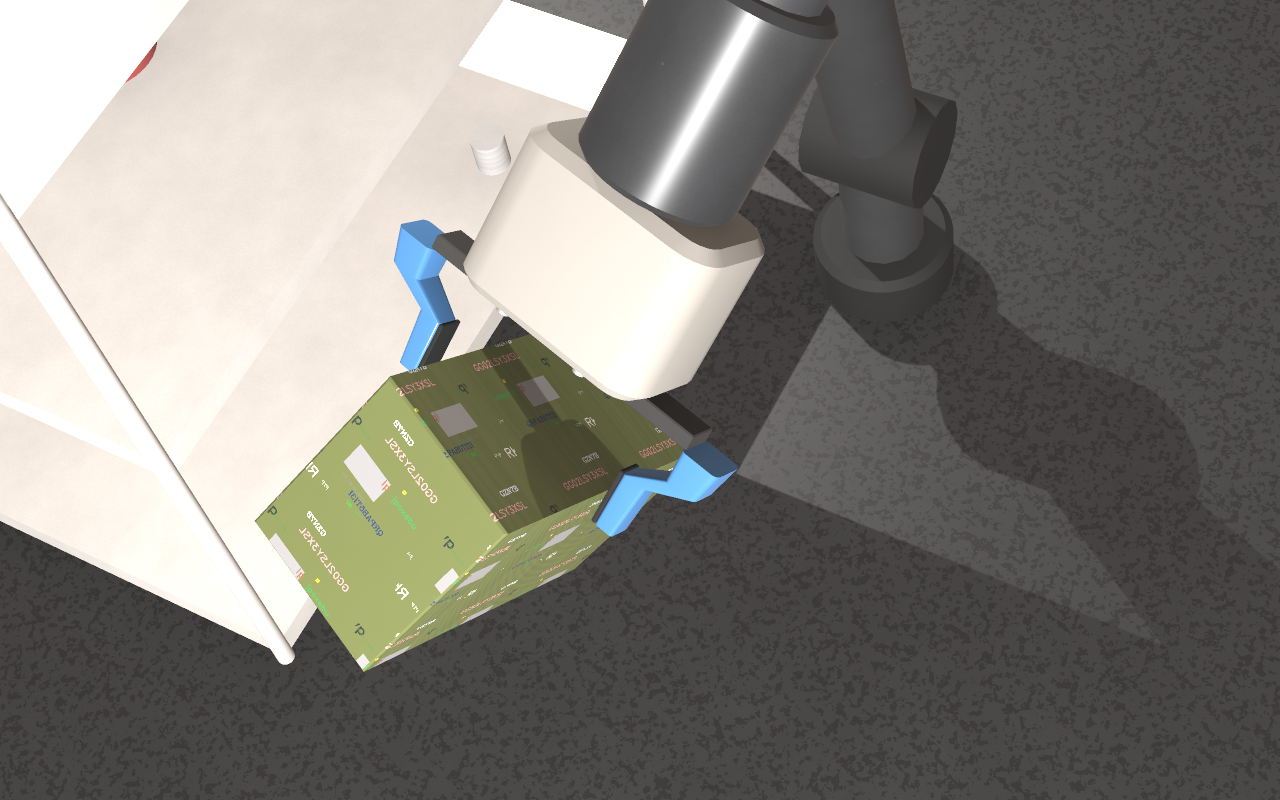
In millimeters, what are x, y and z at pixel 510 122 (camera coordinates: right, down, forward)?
(-71, -152, 1176)

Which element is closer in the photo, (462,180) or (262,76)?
(262,76)

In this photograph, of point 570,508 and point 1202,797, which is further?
point 1202,797

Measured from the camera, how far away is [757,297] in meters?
1.114

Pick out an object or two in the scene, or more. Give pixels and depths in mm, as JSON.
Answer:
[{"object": "cap", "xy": [490, 148], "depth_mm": 1140}]

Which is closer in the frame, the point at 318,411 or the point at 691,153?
the point at 691,153

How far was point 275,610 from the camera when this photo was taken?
1.039 m

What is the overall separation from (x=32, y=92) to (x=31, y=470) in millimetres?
390

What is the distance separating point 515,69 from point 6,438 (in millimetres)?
340

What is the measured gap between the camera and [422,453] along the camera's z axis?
0.676 metres

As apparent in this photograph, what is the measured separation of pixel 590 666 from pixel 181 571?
0.210 meters

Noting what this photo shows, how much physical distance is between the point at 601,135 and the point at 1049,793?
0.434 metres

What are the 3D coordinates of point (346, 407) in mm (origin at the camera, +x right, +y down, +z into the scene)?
(-150, 4, 1094)

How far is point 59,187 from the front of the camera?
3.149 feet

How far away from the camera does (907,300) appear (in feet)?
3.535

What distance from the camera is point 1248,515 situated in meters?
1.016

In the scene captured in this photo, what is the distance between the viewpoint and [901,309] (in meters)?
1.083

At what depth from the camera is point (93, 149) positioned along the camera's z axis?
969mm
